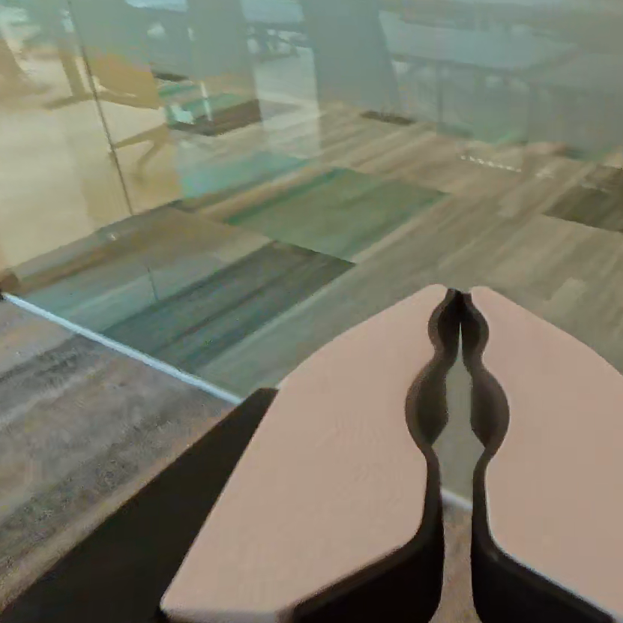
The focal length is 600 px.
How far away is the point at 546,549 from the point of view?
2.53 inches

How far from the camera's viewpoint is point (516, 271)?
1.483 m

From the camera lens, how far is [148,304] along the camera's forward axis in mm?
2076

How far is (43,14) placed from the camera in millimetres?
1635

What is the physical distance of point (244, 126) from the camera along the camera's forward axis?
1366 millimetres

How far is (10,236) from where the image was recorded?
2.370 metres

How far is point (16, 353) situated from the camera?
7.605 feet

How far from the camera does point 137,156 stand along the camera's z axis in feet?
5.504
